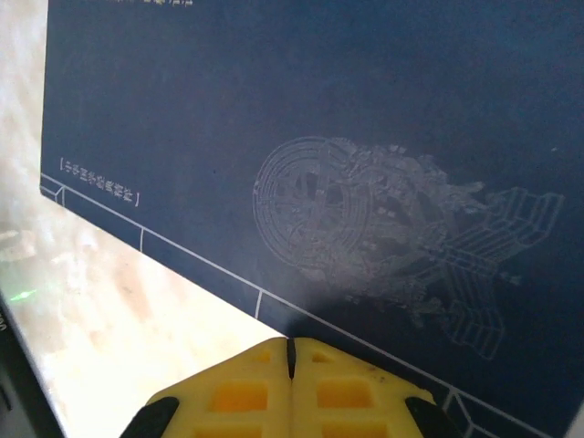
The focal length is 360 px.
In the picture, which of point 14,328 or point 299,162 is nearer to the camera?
point 299,162

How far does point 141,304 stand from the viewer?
136mm

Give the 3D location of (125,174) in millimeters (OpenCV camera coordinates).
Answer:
(-55, -16, 118)

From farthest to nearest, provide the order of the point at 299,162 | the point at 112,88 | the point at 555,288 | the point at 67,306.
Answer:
1. the point at 67,306
2. the point at 112,88
3. the point at 299,162
4. the point at 555,288

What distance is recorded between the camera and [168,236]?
0.365 ft

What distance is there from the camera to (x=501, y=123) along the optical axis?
0.204 ft

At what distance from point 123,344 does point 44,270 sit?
6.5 cm

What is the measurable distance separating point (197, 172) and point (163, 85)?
0.093 feet

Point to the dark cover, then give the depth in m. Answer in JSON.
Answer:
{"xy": [365, 137], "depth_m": 0.075}

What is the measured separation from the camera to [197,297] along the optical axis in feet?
0.393

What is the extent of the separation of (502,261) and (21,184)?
20.8cm

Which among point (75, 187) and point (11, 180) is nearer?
point (75, 187)

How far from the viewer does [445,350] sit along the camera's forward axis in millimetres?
72

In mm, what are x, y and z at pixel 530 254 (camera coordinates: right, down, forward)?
(42, 5, 62)

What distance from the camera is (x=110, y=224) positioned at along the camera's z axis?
0.414 ft

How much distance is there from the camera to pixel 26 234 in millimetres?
180

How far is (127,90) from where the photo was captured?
0.113 meters

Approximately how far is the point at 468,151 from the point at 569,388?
0.045 m
